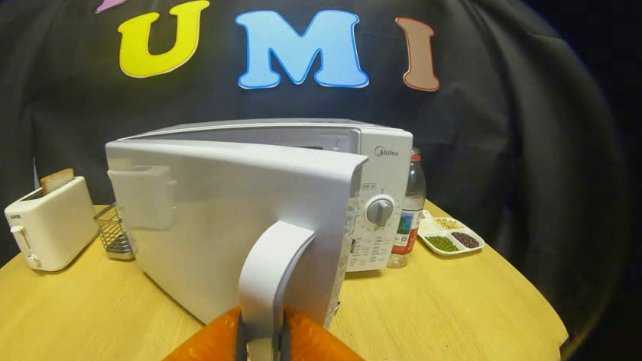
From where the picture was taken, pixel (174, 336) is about 20.0 centimeters away.
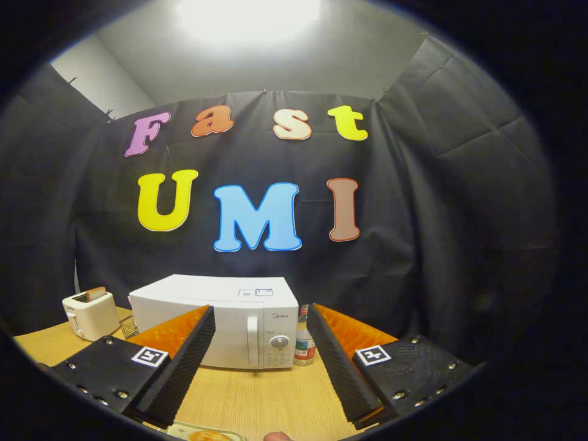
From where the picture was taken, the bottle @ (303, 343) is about 38.4 centimeters away.
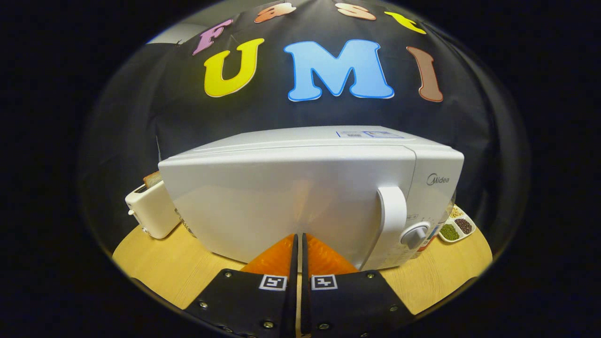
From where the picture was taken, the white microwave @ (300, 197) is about 12.7 centimeters away.
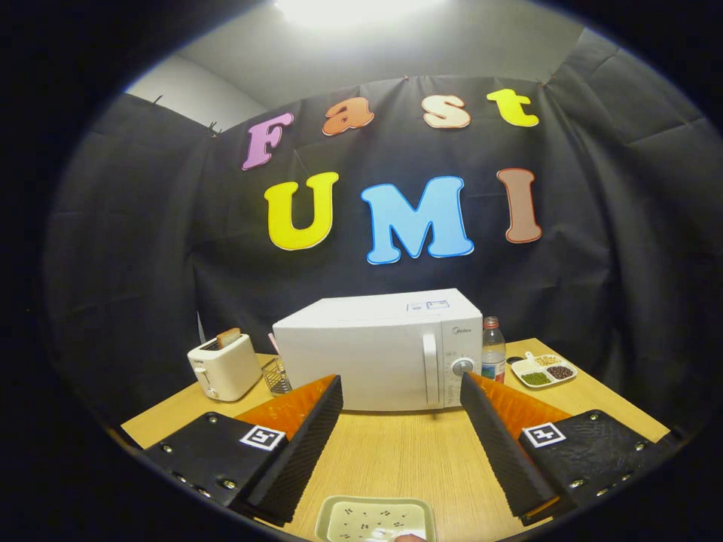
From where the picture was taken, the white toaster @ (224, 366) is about 51.9 centimeters away.
